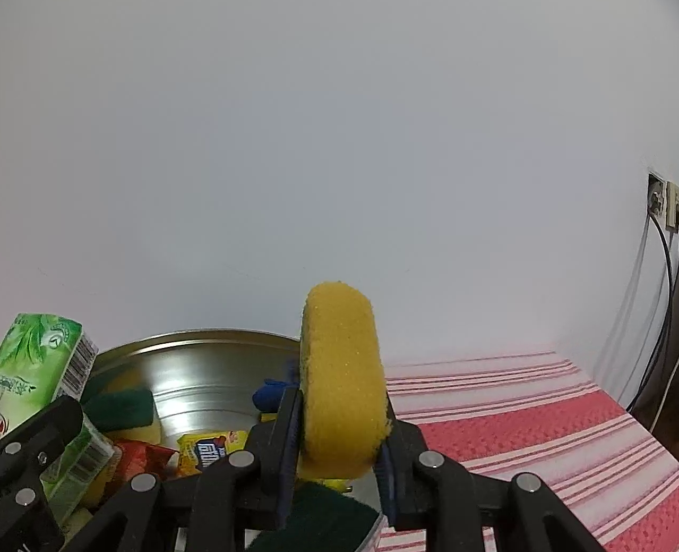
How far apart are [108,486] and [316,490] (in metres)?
0.131

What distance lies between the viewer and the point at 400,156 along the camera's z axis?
11.24 inches

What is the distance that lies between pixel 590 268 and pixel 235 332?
1.523 ft

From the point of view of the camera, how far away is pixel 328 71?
0.829 feet

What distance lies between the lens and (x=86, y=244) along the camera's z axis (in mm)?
252

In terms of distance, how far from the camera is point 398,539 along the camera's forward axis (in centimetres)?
14.7

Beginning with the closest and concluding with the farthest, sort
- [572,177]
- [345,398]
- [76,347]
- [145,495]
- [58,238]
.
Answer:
[145,495] → [345,398] → [76,347] → [58,238] → [572,177]

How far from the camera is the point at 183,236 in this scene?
0.271 meters

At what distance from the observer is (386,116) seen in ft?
0.895

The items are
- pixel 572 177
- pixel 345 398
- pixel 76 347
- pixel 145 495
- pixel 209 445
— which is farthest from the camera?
pixel 572 177

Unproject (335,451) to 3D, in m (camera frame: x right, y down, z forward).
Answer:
(-0.001, 0.052, 0.088)

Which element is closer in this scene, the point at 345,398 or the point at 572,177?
the point at 345,398

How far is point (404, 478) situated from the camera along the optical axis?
0.233ft

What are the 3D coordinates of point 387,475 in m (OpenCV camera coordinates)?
(0.013, 0.053, 0.075)

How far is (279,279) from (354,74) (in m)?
0.203

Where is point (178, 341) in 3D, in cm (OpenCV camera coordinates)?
(-13.6, 5.3, 24.9)

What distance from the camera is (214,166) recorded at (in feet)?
0.854

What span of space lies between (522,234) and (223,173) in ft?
1.041

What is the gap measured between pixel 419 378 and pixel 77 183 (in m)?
0.410

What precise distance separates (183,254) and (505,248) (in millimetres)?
332

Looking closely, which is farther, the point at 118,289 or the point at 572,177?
the point at 572,177

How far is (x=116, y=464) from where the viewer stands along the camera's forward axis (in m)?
0.143

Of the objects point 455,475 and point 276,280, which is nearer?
point 455,475
